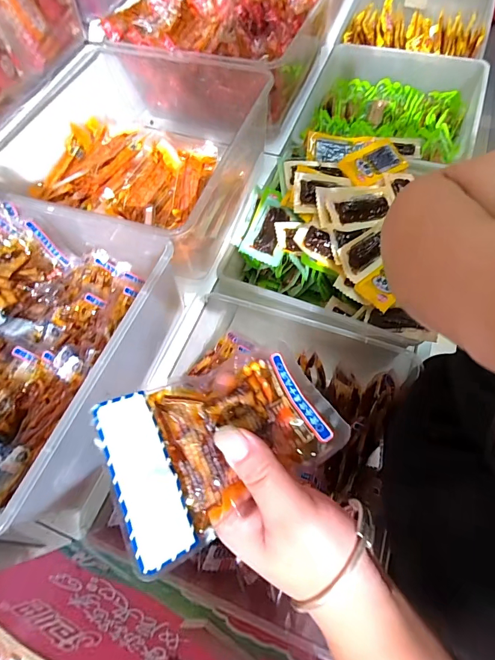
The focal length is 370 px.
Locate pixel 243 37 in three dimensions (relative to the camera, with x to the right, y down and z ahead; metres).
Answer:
(-0.005, -0.479, 0.576)

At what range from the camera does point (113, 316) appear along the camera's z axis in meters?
0.444

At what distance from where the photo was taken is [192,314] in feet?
1.659

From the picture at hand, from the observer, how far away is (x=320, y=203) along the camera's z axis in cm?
50.2

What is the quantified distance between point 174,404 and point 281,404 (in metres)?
0.070

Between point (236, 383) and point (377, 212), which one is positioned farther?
point (377, 212)

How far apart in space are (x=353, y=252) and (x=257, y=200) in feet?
0.556

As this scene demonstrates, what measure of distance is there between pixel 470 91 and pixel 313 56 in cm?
32.2

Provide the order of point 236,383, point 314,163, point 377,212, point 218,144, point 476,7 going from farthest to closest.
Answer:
point 476,7 → point 218,144 → point 314,163 → point 377,212 → point 236,383

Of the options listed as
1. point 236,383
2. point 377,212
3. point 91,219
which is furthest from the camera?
point 377,212

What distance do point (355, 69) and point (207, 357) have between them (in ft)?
2.275

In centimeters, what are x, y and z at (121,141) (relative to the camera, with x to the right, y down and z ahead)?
(-17.9, -27.5, 53.8)

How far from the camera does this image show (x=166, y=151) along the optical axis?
52.9 centimetres

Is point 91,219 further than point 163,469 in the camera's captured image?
Yes

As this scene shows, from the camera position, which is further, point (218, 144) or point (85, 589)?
point (218, 144)

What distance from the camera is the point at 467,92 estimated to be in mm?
671

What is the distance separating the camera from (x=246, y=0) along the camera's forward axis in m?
0.573

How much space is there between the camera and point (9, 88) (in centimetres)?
48.0

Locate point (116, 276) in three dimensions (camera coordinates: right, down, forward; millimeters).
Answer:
(-162, -70, 482)

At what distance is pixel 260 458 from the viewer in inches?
7.39

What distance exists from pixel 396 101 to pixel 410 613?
854mm

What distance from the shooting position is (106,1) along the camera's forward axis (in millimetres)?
573

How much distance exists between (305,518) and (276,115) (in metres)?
0.620
